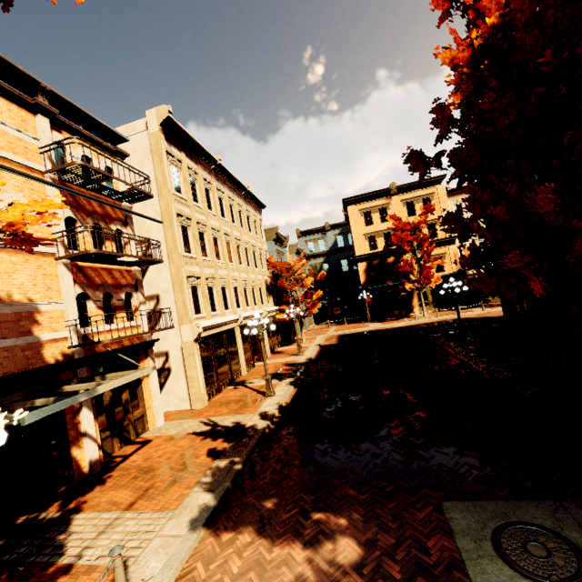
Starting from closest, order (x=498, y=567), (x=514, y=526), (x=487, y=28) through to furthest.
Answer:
(x=498, y=567)
(x=514, y=526)
(x=487, y=28)

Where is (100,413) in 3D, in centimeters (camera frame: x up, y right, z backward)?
(-402, -626, -955)

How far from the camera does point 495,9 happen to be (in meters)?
6.39

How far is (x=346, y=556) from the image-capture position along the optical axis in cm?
459

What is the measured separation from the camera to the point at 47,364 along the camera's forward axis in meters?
7.99

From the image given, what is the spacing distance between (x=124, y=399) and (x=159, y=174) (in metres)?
9.67

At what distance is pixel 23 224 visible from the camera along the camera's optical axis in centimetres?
334

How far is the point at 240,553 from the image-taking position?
16.4 feet

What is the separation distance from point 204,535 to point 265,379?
24.0ft

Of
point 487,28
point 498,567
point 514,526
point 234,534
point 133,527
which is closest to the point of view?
point 498,567

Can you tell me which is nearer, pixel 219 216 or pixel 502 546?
pixel 502 546

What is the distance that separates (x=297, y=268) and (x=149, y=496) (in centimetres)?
2165

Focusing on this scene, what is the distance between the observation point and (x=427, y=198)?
33688mm

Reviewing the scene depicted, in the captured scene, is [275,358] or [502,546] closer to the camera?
[502,546]

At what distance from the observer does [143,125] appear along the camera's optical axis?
13773mm

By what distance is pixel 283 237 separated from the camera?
3145cm

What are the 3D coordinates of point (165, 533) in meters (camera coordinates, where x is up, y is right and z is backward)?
(-4.64, -2.40, -5.57)

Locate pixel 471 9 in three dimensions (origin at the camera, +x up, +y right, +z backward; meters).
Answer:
(6.34, 4.07, -6.56)

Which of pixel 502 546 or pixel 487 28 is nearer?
pixel 502 546

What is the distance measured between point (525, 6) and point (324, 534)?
1067 cm

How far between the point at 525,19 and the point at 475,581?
979 cm

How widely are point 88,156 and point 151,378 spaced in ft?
28.2

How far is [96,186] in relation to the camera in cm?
1014
